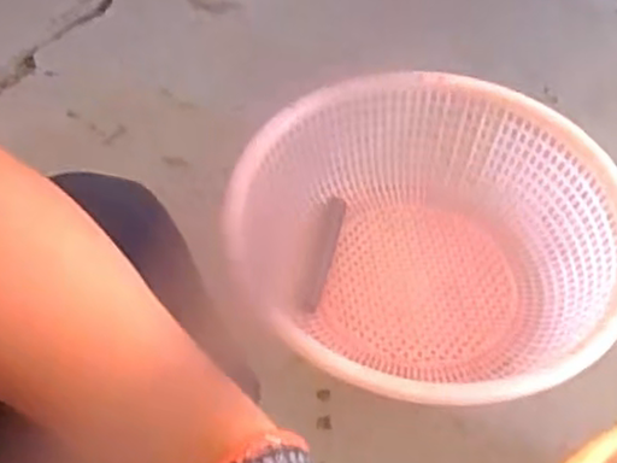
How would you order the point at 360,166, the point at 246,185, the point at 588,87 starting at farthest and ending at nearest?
the point at 588,87
the point at 360,166
the point at 246,185

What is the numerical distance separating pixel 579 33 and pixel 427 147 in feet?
1.201

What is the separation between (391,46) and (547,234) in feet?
1.256

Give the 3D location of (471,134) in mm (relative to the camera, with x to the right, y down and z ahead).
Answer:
(187, -111, 982)

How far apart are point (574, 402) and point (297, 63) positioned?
58.3 centimetres

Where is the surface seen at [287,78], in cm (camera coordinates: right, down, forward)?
(-2.9, -20.7, 115.7)

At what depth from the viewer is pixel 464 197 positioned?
39.08 inches

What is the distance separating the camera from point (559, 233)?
37.16 inches

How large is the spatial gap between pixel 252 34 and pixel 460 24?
0.296 m

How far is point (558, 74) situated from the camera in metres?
1.169

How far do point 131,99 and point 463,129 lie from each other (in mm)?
456

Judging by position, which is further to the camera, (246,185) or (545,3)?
(545,3)

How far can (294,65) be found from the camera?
1173mm

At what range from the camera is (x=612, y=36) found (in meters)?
1.198

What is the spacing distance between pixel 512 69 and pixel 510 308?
1.317ft

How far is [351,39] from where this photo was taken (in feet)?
3.941

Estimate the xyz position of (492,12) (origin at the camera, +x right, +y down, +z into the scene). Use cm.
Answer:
(26.0, -30.9, 121.5)

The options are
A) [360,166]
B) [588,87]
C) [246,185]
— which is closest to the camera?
[246,185]

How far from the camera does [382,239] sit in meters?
0.980

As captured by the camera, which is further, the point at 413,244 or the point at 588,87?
the point at 588,87

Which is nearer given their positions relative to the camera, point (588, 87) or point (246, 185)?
point (246, 185)

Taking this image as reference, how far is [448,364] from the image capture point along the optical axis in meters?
0.888

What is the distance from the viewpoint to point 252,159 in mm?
912
